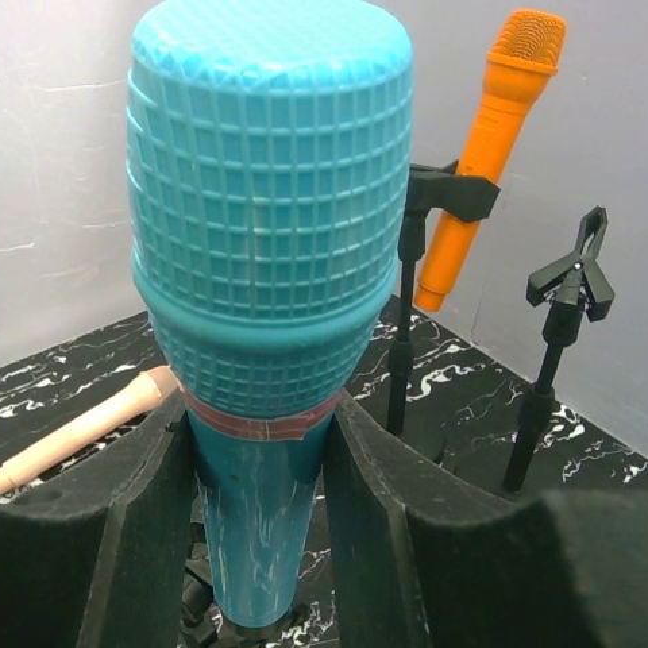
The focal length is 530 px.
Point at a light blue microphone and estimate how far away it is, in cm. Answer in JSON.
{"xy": [270, 104], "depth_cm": 6.0}
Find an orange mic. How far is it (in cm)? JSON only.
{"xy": [525, 53], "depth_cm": 35.5}
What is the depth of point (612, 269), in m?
0.51
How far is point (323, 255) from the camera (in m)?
0.07
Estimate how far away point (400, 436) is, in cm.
58.5
